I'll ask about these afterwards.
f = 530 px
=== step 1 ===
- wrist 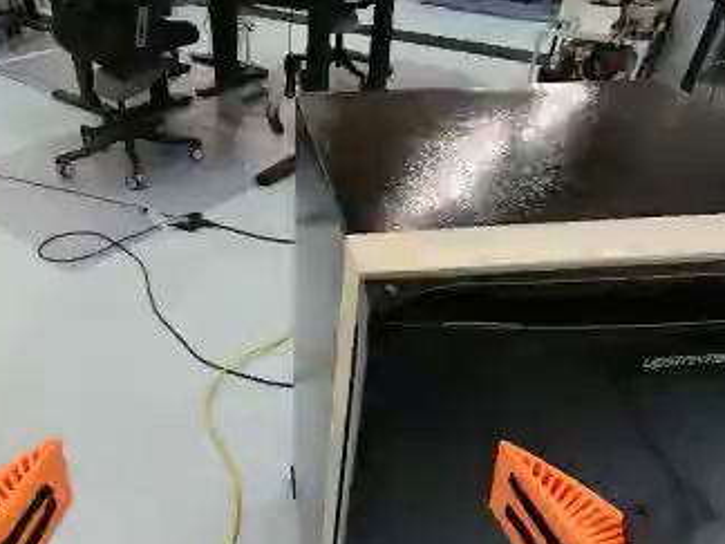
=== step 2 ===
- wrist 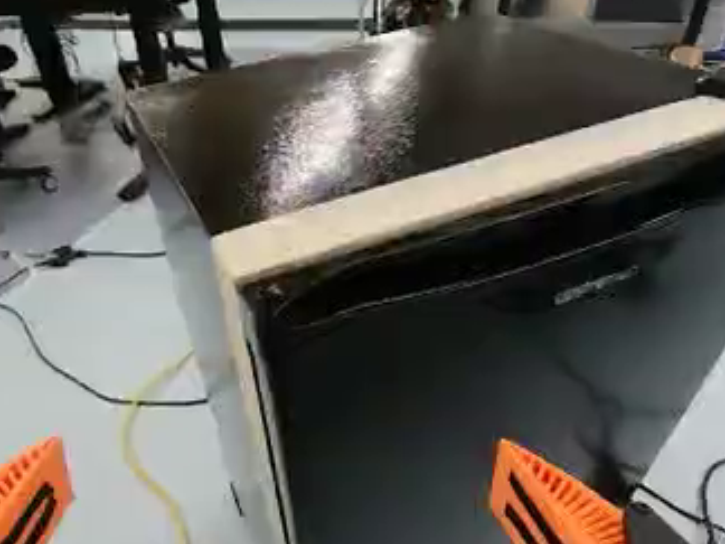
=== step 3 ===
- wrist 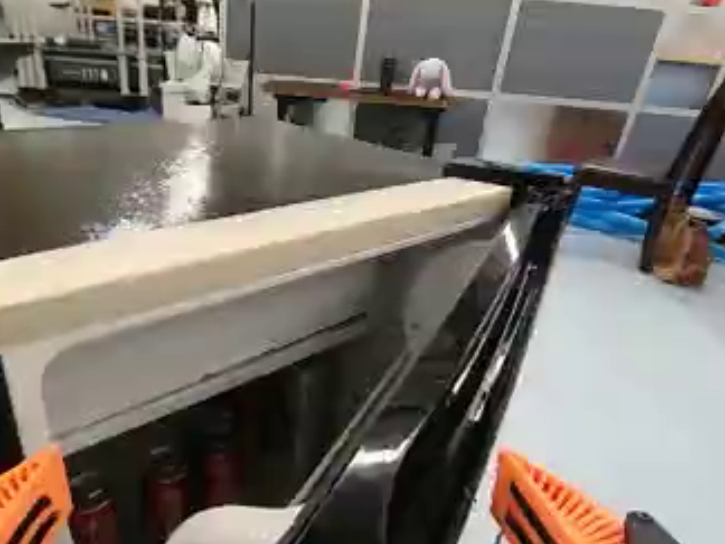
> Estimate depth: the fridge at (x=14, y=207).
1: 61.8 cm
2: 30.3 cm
2
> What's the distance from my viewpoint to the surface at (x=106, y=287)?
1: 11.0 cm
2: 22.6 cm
2
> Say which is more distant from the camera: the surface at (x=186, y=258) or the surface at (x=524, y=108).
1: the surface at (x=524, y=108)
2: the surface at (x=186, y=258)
1
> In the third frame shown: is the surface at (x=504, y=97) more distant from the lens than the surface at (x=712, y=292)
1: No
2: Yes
2
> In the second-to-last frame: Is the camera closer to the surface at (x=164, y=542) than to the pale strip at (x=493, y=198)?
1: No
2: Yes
1
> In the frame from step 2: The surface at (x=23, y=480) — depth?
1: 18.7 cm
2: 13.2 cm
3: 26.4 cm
2
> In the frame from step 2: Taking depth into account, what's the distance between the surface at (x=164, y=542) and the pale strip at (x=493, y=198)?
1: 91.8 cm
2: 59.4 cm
1
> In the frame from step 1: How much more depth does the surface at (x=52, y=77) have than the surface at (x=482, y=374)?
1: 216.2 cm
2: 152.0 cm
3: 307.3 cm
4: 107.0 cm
3
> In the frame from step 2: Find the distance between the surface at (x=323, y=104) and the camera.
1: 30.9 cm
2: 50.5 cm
2
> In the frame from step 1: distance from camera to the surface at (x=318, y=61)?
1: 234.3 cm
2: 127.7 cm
1
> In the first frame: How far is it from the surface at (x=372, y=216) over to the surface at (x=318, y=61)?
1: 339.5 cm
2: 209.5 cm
2
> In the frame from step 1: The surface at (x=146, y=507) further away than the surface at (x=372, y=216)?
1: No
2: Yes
2
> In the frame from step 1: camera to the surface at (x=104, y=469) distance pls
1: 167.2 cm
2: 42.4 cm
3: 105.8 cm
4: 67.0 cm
3
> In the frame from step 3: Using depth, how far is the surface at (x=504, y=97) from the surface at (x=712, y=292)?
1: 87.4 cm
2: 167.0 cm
2
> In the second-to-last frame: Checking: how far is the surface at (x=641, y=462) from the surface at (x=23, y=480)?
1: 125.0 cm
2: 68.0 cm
2
